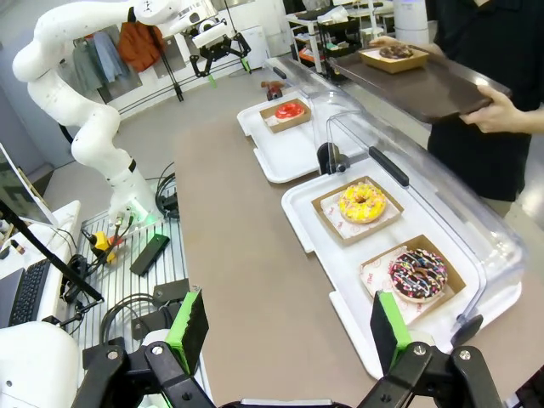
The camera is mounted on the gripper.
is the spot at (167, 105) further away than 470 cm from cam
No.

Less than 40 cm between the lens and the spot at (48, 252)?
No.

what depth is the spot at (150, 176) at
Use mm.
Approximately 2501 mm.

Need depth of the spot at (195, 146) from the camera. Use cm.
Approximately 99.5 cm.

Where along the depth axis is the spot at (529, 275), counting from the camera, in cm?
Approximately 40.6 cm.

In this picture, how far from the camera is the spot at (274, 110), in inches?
Approximately 39.3 in.

